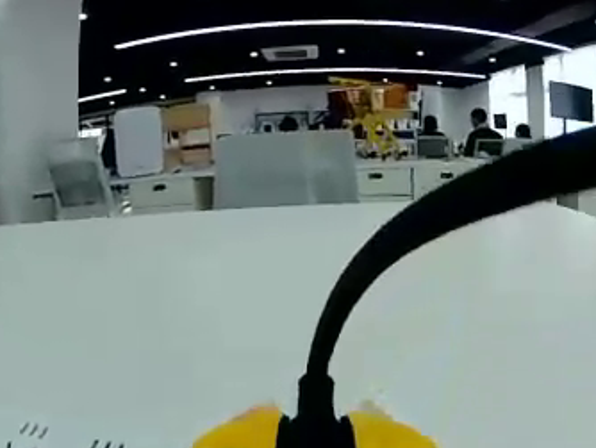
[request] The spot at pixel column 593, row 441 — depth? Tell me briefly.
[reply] About 10.5 centimetres.
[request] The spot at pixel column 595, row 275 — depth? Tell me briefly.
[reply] About 28.7 centimetres.
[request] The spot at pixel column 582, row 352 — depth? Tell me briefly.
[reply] About 17.3 centimetres.
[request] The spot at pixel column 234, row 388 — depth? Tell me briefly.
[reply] About 18.0 centimetres.
